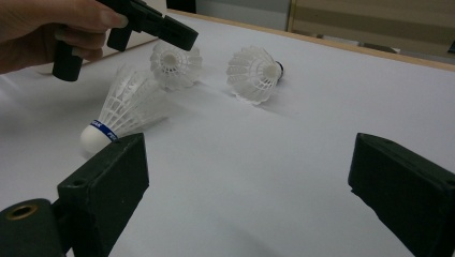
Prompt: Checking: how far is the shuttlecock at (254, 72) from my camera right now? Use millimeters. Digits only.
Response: 257

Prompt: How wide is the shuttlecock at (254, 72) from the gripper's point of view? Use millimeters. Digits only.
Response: 59

